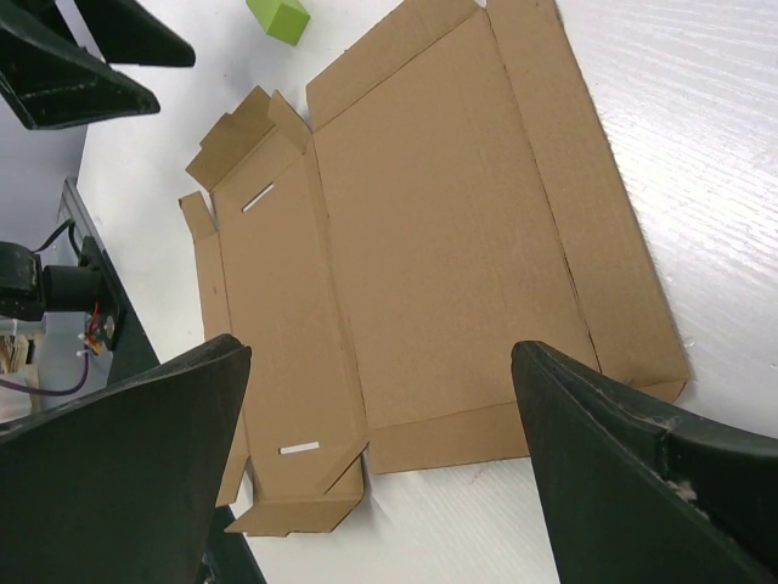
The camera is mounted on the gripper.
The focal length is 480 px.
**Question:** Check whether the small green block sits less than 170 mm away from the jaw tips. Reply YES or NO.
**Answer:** NO.

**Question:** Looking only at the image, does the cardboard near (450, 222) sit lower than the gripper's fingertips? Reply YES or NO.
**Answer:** NO.

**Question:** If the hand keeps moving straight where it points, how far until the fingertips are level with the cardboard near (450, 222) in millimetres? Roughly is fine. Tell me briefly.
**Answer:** To be level with the cardboard near (450, 222), the gripper must still advance 106 mm.

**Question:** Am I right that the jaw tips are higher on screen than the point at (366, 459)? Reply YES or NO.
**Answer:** YES.

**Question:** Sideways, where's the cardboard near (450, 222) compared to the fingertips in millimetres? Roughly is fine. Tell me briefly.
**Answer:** The TCP must translate sideways to align with the cardboard near (450, 222), by 36 mm right.

